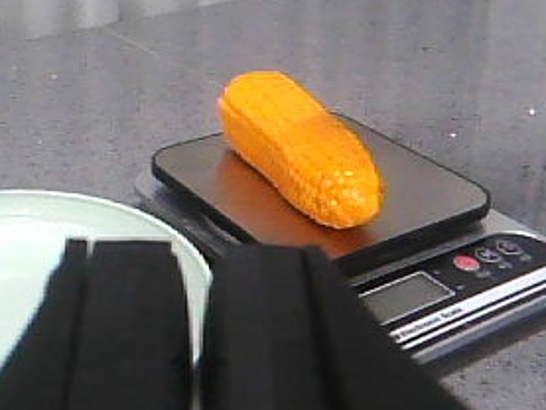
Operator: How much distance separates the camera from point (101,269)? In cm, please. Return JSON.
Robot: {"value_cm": 11}
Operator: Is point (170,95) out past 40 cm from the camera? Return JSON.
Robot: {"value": true}
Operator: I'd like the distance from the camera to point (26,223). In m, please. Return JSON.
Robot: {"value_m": 0.49}
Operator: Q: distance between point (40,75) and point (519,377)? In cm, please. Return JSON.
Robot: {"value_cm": 45}
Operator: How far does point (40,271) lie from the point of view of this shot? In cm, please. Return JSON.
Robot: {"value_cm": 47}
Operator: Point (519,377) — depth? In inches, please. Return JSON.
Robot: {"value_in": 17}
